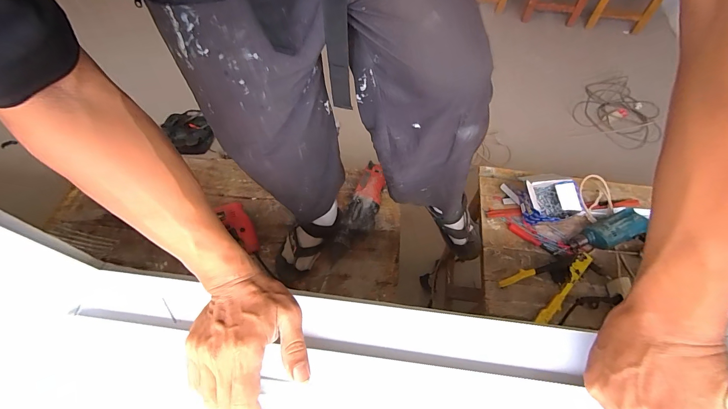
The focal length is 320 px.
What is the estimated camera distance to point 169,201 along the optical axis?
11.72 inches

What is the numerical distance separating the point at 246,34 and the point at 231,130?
153mm

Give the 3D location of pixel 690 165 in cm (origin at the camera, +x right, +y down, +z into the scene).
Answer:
(19.2, -2.3, 18.9)

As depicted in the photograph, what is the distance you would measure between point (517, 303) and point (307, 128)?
677 millimetres

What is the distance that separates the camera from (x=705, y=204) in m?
0.190

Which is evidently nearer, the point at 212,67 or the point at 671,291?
the point at 671,291

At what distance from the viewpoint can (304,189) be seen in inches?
29.73

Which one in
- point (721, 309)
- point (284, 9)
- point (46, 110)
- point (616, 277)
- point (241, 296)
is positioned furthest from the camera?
point (616, 277)

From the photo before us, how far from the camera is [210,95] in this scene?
1.612 feet

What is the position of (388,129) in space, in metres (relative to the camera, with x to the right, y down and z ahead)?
(0.042, -0.128, 0.544)

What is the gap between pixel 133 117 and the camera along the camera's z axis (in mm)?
288

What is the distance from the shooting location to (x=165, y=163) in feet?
0.979

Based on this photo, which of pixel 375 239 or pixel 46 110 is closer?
pixel 46 110

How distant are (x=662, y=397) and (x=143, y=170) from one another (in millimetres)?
448

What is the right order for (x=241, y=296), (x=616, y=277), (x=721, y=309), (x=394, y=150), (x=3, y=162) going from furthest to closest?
1. (x=3, y=162)
2. (x=616, y=277)
3. (x=394, y=150)
4. (x=241, y=296)
5. (x=721, y=309)

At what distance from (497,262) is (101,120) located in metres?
0.878

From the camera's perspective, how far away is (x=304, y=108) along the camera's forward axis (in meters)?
0.558

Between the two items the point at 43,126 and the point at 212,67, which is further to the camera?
the point at 212,67

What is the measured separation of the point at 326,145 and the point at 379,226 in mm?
374

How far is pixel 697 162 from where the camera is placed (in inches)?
7.25

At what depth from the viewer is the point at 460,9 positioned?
0.358 meters

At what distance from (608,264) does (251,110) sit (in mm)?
952

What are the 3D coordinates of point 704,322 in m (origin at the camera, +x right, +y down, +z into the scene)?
(0.241, 0.084, 0.227)
